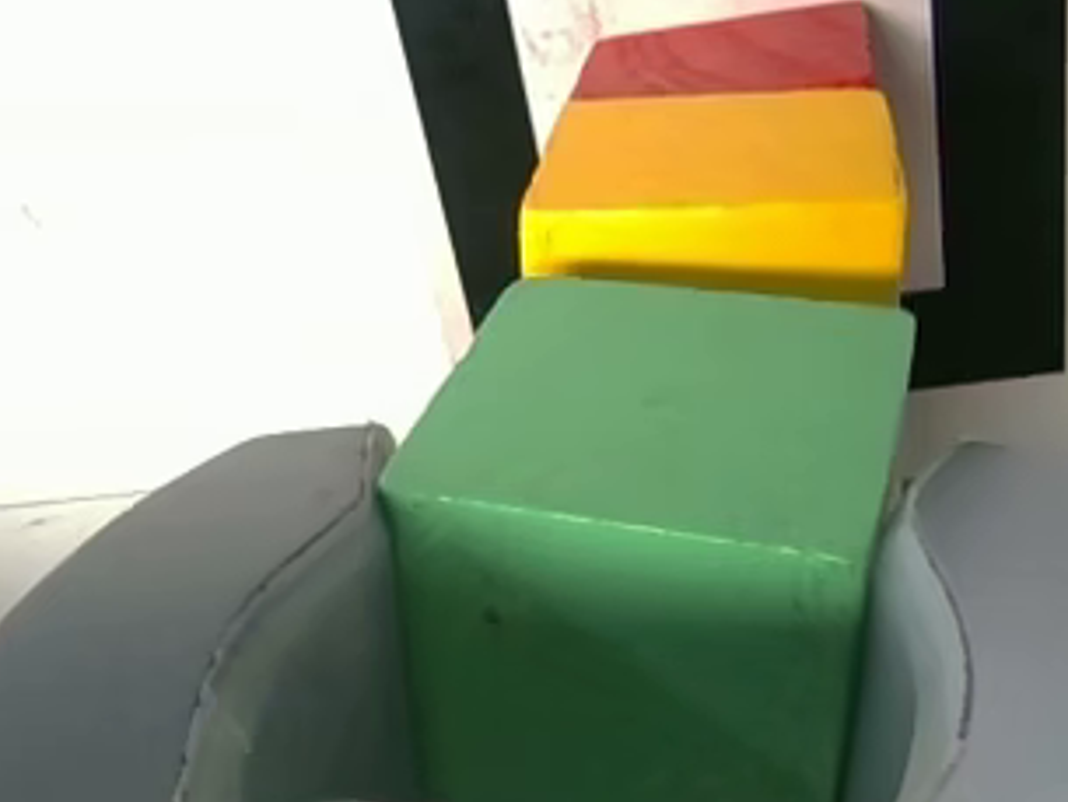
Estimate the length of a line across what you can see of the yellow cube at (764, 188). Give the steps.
Actual size ~ 4.0 cm
Endpoints: (537, 172), (904, 198)
Size in the image = sqrt((904 - 537)**2 + (198 - 172)**2) = 368 px
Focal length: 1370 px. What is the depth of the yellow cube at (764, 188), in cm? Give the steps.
Depth = focal length * actual size / size in the image = 1370 * 4.0 / 368 = 14.9 cm
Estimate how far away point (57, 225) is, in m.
0.252
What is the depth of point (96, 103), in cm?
23.6
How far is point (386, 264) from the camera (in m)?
0.242
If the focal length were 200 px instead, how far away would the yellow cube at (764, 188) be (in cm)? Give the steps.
Depth = focal length * actual size / size in the image = 200 * 4.0 / 368 = 2.2 cm
